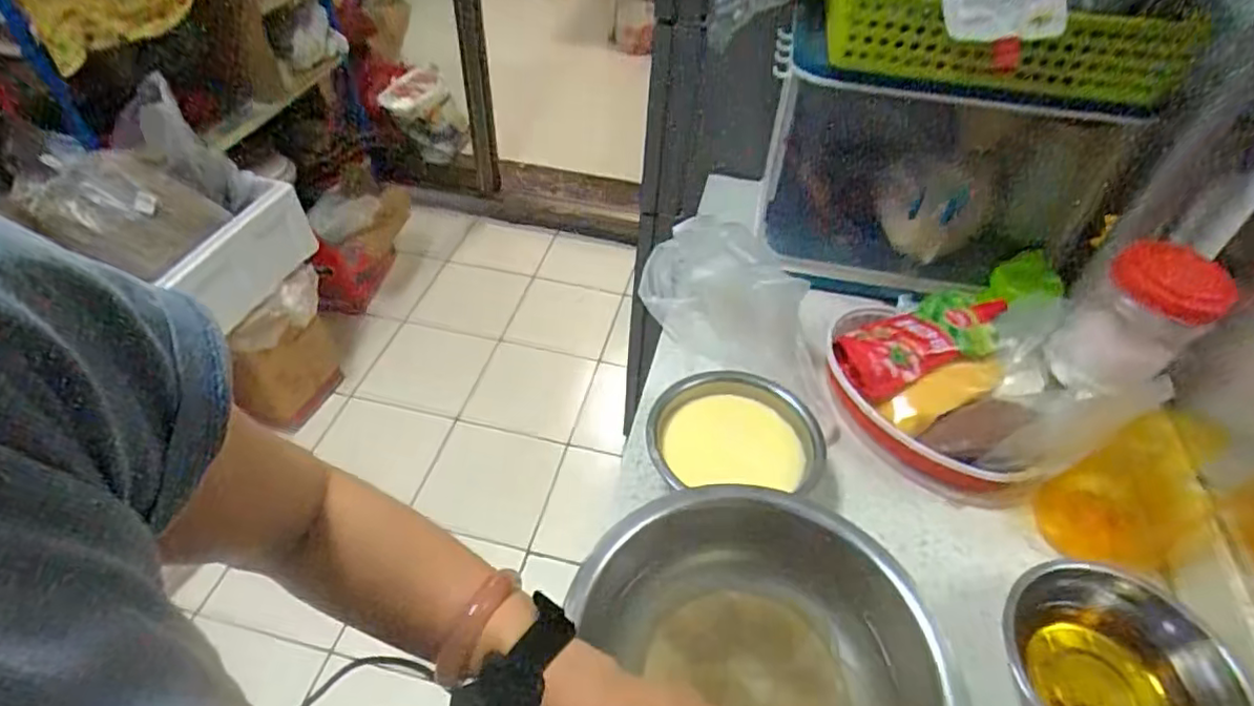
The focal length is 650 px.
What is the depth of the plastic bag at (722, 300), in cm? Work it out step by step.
Edges: (642, 271), (800, 322)
True span: about 19.8 cm
Span in the image = sqrt((800 - 642)^2 + (322 - 271)^2) = 166 px
Distance = focal length * true span / span in the image = 650 * 19.8 / 166 = 77.5 cm
